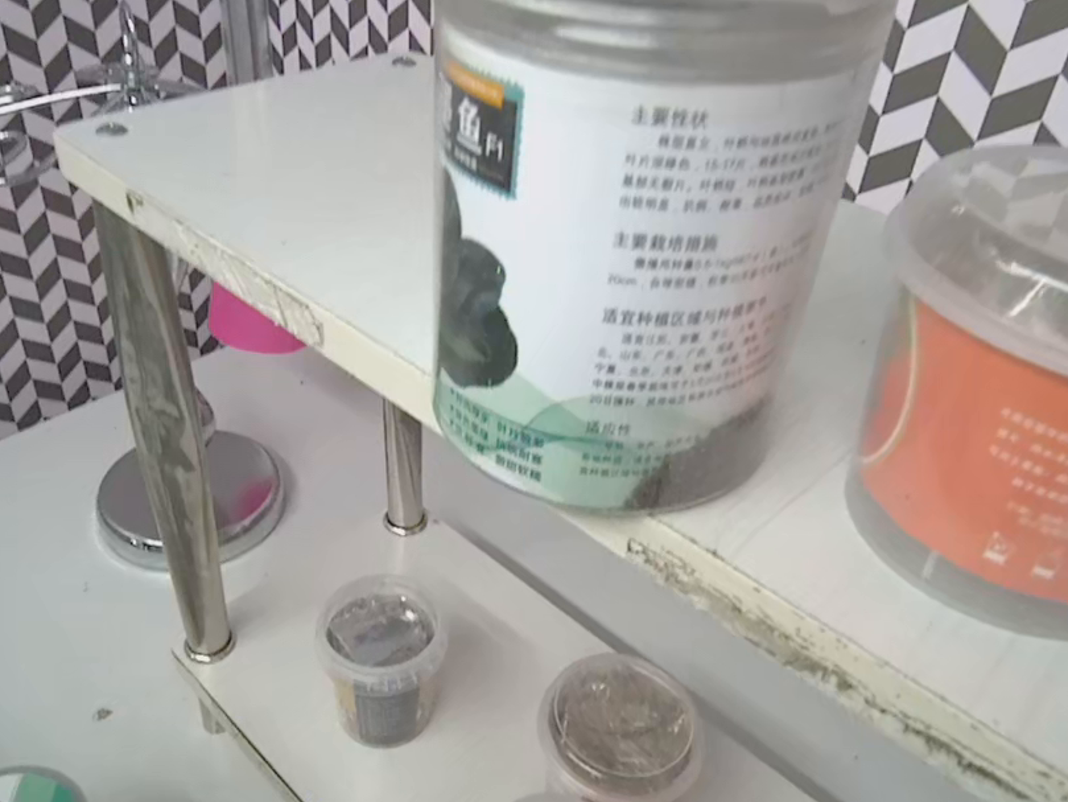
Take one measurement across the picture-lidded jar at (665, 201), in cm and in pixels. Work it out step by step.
Physical span ≈ 7.4 cm
Edges: (442, 191), (835, 209)
Span in pixels = √((835 - 442)² + (209 - 191)²) = 393 px
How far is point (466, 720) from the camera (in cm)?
49.1
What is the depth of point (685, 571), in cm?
19.2
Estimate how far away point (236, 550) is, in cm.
67.9
